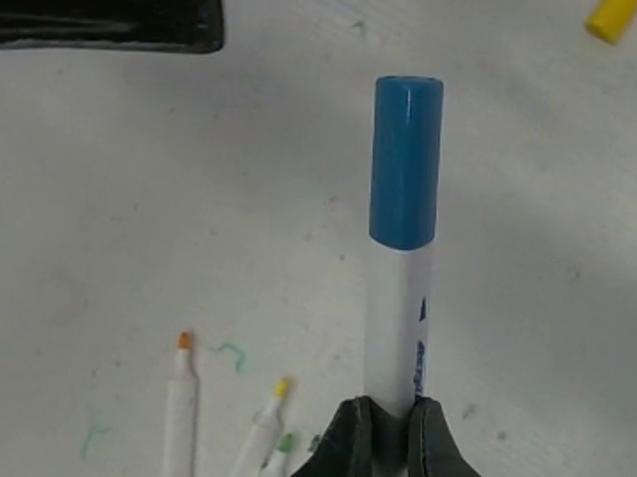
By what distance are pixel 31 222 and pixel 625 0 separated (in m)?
0.289

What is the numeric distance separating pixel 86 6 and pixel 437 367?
0.627ft

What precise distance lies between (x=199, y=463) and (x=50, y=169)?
162mm

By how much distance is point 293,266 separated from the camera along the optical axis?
29.6 cm

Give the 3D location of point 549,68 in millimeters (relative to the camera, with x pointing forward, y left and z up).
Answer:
(253, -84, 62)

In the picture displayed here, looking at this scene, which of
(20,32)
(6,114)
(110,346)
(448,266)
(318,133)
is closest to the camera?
(20,32)

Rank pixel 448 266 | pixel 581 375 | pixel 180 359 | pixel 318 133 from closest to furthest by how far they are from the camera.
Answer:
1. pixel 581 375
2. pixel 448 266
3. pixel 318 133
4. pixel 180 359

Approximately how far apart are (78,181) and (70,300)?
0.058 metres

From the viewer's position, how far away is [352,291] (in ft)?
0.930

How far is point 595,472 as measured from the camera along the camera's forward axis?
23.6 cm

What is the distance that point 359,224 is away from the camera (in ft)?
0.931

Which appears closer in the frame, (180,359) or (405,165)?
(405,165)

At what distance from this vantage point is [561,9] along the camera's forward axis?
0.252 meters

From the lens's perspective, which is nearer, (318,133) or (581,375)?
(581,375)

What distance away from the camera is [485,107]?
0.263m

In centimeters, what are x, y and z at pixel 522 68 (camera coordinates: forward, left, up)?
(25.7, -7.6, 6.3)

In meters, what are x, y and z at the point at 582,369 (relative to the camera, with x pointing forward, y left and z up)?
(0.240, -0.095, -0.047)

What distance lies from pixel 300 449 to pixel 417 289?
0.181m

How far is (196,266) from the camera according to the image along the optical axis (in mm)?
319

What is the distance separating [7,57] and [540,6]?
266mm

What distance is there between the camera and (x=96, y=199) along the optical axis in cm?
34.7

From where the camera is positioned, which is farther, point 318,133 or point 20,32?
point 318,133

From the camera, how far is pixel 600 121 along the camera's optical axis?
0.243 m
